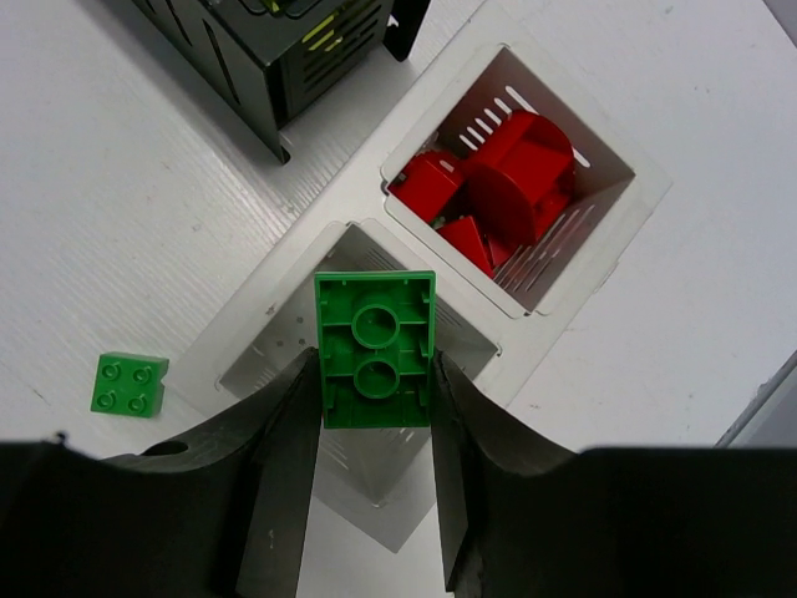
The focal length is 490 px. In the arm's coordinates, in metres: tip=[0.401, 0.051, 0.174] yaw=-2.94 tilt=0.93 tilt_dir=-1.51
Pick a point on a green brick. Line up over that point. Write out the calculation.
Green brick: pixel (374, 345)
Going straight down, the gripper lands at: (378, 360)
Offset right in the picture ≈ -0.003 m
Offset up in the picture ≈ 0.005 m
Picture right, in the arm's axes = (cos(yaw), sin(yaw)) = (cos(-2.94), sin(-2.94)) = (-0.980, -0.200)
Picture up, in the arm's axes = (-sin(yaw), cos(yaw)) = (0.200, -0.980)
Move = offset right × picture right + offset up × picture up = -0.003 × (-0.980, -0.200) + 0.005 × (0.200, -0.980) = (0.004, -0.004) m
Target = tip + move = (0.401, 0.051) + (0.004, -0.004) = (0.405, 0.047) m
Length of the move = √(0.004² + (-0.004)²) = 0.006 m
Lined up already (within 0.02 m)? 0.006 < 0.02, so yes
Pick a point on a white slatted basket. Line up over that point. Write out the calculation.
White slatted basket: pixel (255, 327)
Going straight down, the gripper lands at: (378, 360)
Offset right in the picture ≈ -0.039 m
Offset up in the picture ≈ 0.009 m
Picture right, in the arm's axes = (cos(yaw), sin(yaw)) = (cos(-2.94), sin(-2.94)) = (-0.980, -0.200)
Picture up, in the arm's axes = (-sin(yaw), cos(yaw)) = (0.200, -0.980)
Move = offset right × picture right + offset up × picture up = -0.039 × (-0.980, -0.200) + 0.009 × (0.200, -0.980) = (0.040, -0.001) m
Target = tip + move = (0.401, 0.051) + (0.040, -0.001) = (0.441, 0.050) m
Length of the move = √(0.040² + (-0.001)²) = 0.040 m
Lined up already (within 0.02 m)? 0.040 ≥ 0.02, so no
